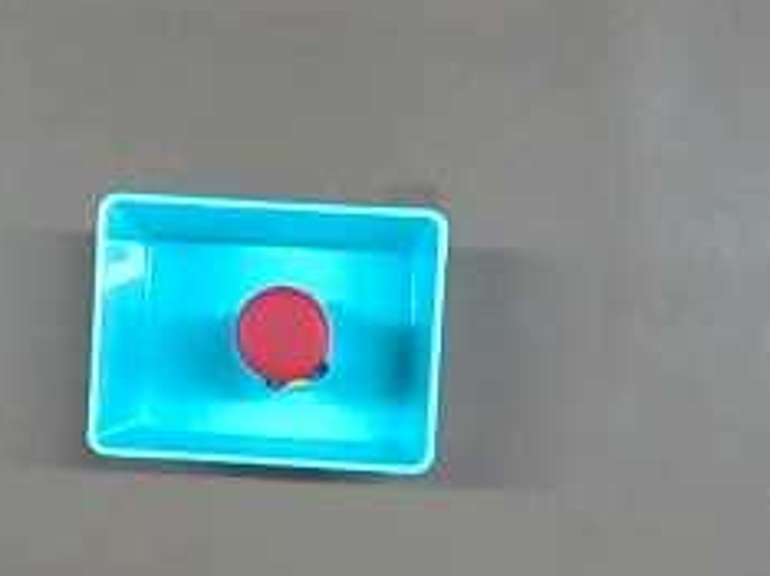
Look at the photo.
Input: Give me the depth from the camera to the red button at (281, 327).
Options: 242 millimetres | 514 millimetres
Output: 514 millimetres
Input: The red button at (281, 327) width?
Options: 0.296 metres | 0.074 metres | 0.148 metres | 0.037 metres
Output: 0.037 metres
